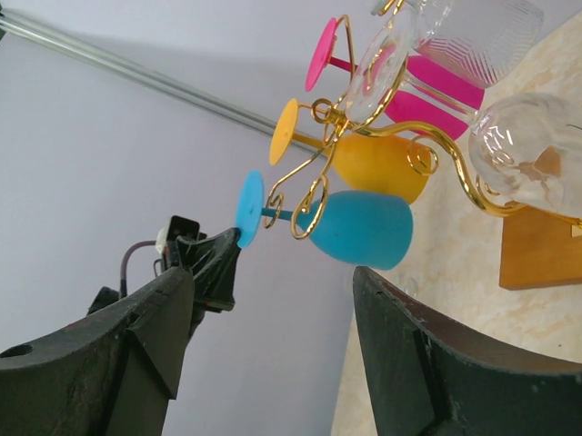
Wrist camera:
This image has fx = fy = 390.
the spot at (215, 83)/the spot at (562, 104) farther from lens: the spot at (215, 83)
proximity winner the spot at (14, 143) vs the spot at (353, 154): the spot at (353, 154)
the spot at (432, 341) vs the spot at (323, 301) closest: the spot at (432, 341)
sensor-to-spot at (205, 242) distance: 42.4 centimetres
